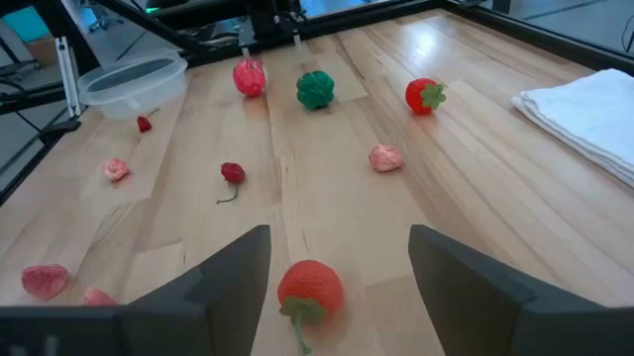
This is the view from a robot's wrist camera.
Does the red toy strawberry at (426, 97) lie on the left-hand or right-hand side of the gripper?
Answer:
right
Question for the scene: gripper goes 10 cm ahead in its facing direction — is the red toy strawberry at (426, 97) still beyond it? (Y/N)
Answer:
Y
